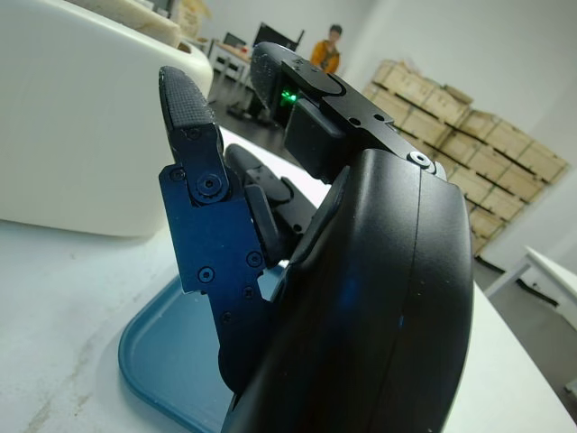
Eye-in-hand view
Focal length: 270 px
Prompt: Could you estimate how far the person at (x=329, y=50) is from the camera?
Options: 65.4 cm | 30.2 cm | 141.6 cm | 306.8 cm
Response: 306.8 cm

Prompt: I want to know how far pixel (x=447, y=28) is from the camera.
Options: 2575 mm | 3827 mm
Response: 2575 mm

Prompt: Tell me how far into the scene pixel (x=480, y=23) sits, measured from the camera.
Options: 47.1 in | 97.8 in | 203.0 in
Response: 97.8 in

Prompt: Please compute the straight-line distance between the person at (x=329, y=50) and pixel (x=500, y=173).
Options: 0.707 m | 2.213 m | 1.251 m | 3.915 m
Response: 2.213 m

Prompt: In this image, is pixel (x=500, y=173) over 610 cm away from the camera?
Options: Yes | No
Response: No

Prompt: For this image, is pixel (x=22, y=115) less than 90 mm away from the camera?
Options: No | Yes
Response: No

